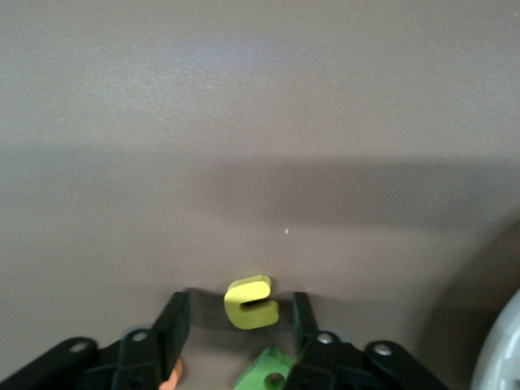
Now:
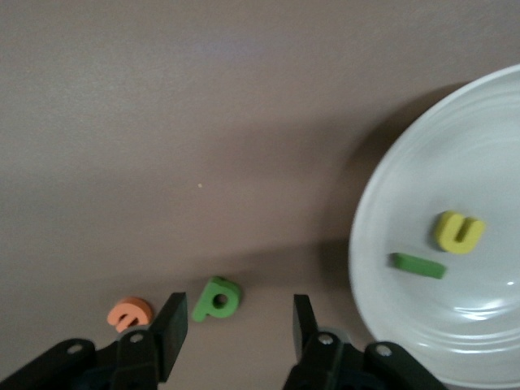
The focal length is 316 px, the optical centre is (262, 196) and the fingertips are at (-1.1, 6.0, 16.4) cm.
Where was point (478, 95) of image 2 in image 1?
out of view
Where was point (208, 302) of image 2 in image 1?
[259, 380]
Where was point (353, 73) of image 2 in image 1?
out of view
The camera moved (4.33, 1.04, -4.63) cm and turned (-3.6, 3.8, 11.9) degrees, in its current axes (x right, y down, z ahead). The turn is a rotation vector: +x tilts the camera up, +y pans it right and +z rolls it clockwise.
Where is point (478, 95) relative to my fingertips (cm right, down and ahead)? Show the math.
In image 1: out of view, so can't triangulate
Estimated depth: about 16.6 cm
Right of the camera: about 11.5 cm
Down from the camera: about -5.4 cm
From the fingertips = (right, down, depth) - fingertips = (11.5, -5.4, 16.6) - (-1.1, 6.0, 16.4) = (12.6, -11.4, 0.2) cm
Is that point where the fingertips would close? no
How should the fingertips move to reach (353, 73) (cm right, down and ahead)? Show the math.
In image 1: out of view, so can't triangulate
Estimated depth: about 17.7 cm
Right of the camera = (x - centre x) * depth / focal length = (353 - 262) * 17.7 / 316 = 5.1 cm
Down from the camera = (y - centre y) * depth / focal length = (73 - 196) * 17.7 / 316 = -6.9 cm
From the fingertips = (right, down, depth) - fingertips = (5.1, -6.9, 17.7) - (-1.1, 6.0, 16.4) = (6.2, -12.9, 1.3) cm
Is that point where the fingertips would close? no
